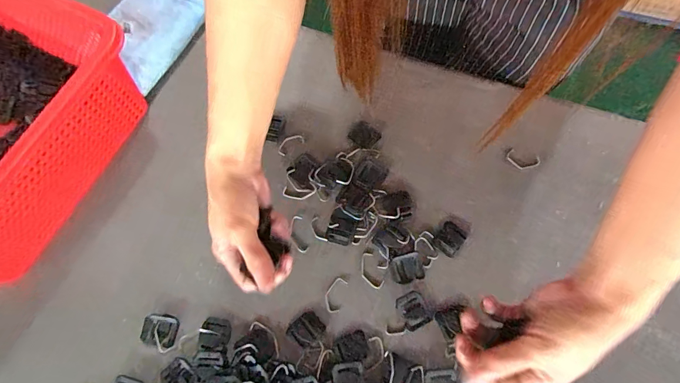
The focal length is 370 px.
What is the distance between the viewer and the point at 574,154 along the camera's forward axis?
0.423m

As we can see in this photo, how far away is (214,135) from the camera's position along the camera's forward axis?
12.45 inches

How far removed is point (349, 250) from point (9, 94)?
472 millimetres

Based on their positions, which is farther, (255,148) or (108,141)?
(108,141)

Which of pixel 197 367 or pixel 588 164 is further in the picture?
pixel 588 164

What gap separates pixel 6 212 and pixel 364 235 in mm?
336

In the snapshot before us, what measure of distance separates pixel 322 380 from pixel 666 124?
348 millimetres

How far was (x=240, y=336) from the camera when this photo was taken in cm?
38.2

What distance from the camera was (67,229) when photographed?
422 mm

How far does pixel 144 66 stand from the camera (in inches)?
17.97

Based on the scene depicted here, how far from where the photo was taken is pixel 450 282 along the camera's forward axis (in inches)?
15.30

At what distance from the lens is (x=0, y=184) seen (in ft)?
1.031

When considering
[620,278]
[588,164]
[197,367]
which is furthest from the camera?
[588,164]

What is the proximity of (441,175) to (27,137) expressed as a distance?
39.4 centimetres

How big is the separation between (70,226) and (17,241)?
57 mm

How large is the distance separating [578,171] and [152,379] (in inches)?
19.64

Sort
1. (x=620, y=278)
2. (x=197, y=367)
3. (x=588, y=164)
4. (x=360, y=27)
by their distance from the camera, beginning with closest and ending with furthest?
(x=620, y=278) < (x=360, y=27) < (x=197, y=367) < (x=588, y=164)

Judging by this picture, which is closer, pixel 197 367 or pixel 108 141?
pixel 197 367

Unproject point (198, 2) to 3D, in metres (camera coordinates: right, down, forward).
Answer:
(-0.189, -0.251, 0.497)

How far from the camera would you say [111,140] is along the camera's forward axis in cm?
43.1

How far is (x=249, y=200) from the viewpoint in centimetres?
32.7

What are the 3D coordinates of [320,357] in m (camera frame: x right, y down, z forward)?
(-0.019, 0.165, 0.371)

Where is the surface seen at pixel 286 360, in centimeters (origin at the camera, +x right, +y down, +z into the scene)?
(-5.3, 16.7, 37.0)
